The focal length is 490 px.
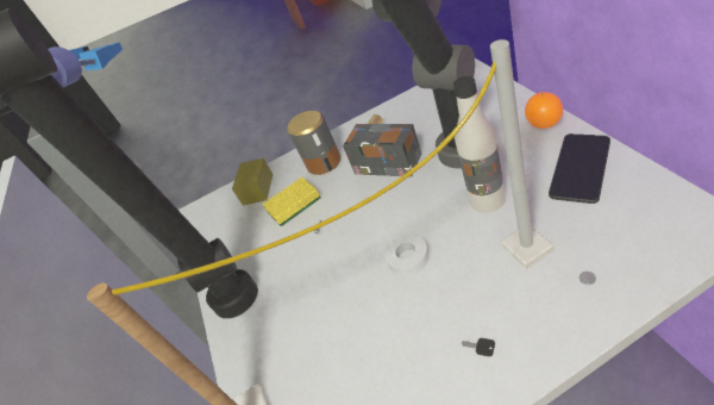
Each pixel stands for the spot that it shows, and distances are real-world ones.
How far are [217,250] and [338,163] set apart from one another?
13.04 inches

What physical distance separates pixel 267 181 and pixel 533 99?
0.538m

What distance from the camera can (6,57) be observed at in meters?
0.410

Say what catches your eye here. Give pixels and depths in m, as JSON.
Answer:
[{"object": "bottle", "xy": [478, 151], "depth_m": 0.698}, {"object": "box", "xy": [382, 149], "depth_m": 0.878}, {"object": "phone", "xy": [580, 168], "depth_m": 0.775}, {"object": "key", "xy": [482, 347], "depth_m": 0.630}]

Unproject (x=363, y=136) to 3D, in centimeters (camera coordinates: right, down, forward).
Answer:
(1.3, -12.3, 91.1)

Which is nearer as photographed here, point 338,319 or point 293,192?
point 338,319

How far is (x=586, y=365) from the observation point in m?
0.575

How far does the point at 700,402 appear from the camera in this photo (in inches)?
44.28

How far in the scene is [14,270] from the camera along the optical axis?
0.725 m

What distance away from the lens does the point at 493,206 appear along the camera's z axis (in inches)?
30.52

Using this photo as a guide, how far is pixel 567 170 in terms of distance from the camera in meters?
0.781

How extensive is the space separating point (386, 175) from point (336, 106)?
1.707 m

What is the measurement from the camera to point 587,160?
30.82 inches

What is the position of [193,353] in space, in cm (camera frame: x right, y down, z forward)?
(-37.5, 34.6, 120.5)

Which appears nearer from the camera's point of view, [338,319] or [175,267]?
[338,319]

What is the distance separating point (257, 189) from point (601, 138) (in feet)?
2.082

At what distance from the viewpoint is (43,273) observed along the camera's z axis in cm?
78.9
